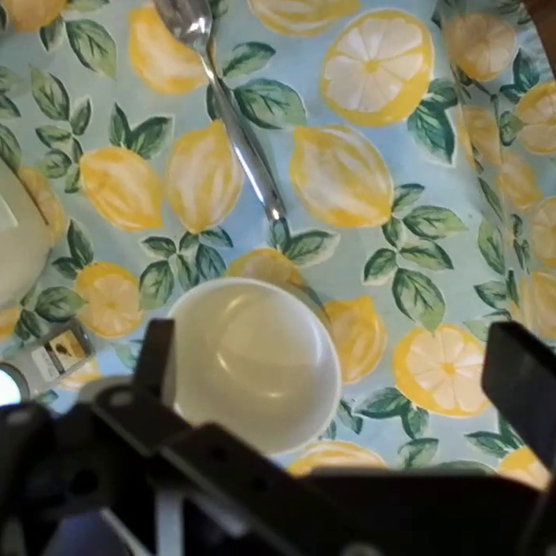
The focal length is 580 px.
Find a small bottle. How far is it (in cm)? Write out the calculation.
Pixel: (46, 360)
Endpoints: (22, 347), (47, 390)
Span in the image = sqrt((47 - 22)^2 + (390 - 347)^2) = 50 px
Actual span ≈ 4.3 cm
Depth = focal length * actual span / span in the image = 580 * 4.3 / 50 = 49.9 cm
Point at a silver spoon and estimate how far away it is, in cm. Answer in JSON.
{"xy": [186, 27], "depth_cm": 42.8}
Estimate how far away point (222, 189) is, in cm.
46.8
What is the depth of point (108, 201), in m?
0.512
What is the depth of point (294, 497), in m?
0.081
